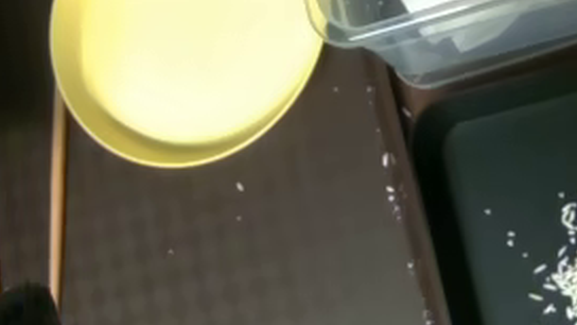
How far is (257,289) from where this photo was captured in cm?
40.9

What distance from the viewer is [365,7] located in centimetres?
33.2

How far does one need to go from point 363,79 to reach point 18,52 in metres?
0.24

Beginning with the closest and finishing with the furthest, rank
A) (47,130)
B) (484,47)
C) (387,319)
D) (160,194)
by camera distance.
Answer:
1. (484,47)
2. (387,319)
3. (160,194)
4. (47,130)

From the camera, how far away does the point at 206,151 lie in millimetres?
419

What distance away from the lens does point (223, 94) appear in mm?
425

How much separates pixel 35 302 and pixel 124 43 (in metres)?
0.37

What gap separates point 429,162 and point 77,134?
0.23 meters

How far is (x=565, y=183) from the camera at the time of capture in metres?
0.35

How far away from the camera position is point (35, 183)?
47.3 centimetres

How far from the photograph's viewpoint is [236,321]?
0.41 meters

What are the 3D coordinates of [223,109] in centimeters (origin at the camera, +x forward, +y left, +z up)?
(42.4, 3.7, 3.3)

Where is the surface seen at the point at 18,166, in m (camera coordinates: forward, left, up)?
(0.479, 0.173, -0.001)

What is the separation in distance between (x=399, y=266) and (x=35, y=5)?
302 millimetres

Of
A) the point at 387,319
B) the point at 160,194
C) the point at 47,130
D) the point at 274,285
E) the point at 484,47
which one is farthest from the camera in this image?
the point at 47,130

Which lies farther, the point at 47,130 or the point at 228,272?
the point at 47,130

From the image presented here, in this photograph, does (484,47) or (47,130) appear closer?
(484,47)

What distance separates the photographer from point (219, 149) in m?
0.42

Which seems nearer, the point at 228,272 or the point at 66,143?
the point at 228,272

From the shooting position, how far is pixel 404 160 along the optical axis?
379 millimetres

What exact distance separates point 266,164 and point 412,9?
0.13m

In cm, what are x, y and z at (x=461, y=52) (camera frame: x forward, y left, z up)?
(33.9, -8.8, 5.6)

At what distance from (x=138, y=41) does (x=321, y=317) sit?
20.7 cm
